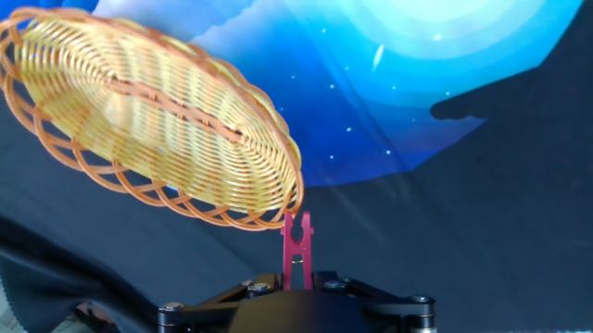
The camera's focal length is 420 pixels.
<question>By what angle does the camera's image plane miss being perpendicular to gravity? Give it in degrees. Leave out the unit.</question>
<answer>48</answer>
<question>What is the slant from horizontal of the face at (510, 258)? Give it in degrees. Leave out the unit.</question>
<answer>0</answer>
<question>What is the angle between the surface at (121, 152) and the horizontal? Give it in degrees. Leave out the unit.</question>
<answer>55</answer>
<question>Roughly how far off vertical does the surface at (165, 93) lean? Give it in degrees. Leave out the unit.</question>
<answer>87</answer>
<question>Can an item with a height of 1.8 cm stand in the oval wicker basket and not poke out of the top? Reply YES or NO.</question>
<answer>YES</answer>
